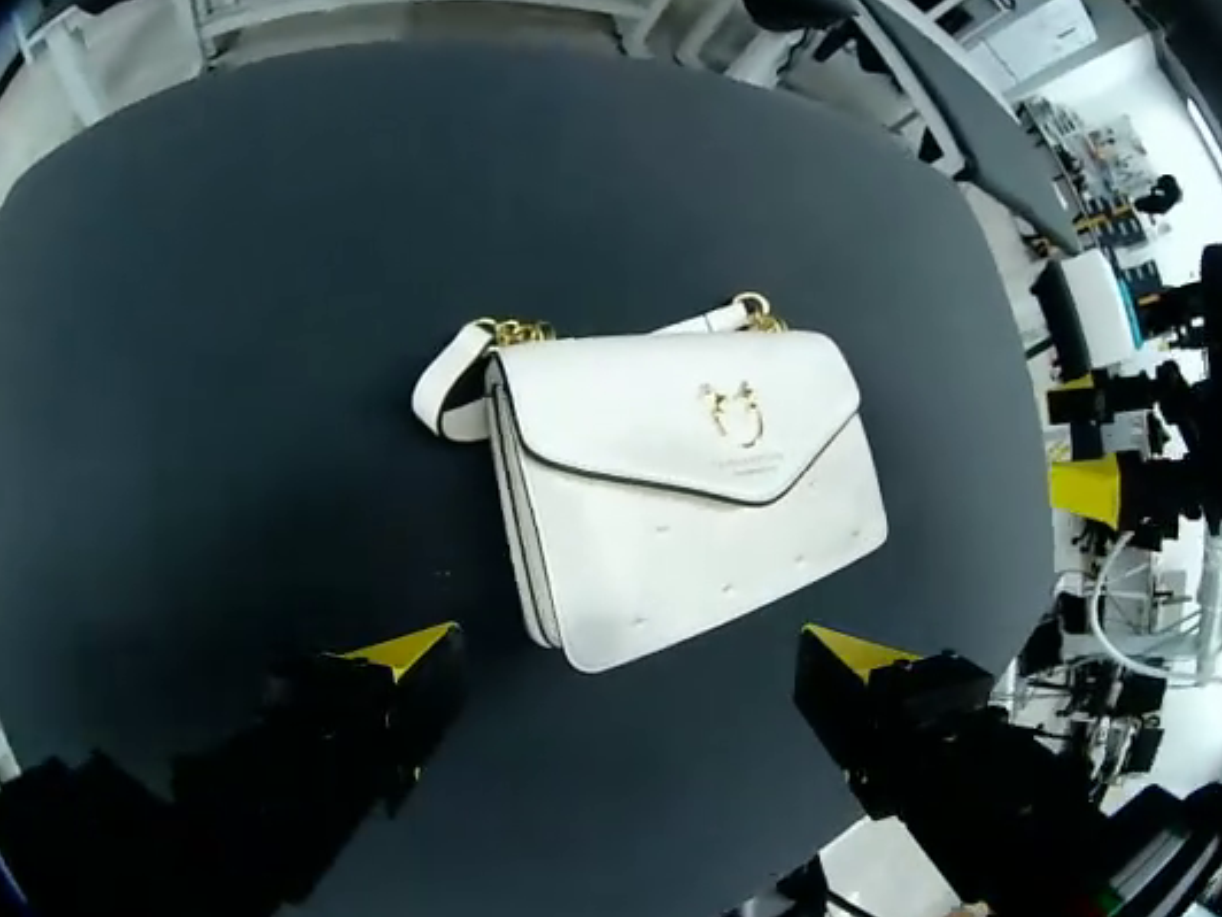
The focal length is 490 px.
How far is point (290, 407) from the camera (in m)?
0.192
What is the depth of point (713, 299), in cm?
29.9
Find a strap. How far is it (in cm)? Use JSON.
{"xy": [462, 424], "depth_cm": 22.5}
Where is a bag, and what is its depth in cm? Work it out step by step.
Pixel: (687, 481)
Edge pixels: (608, 337), (734, 616)
Apparent span = √((734 - 608)² + (616 - 337)²) = 306 px
Actual span ≈ 13.5 cm
Distance from the camera = focal length × actual span / apparent span = 490 × 13.5 / 306 = 21.6 cm
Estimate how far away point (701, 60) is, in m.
1.432
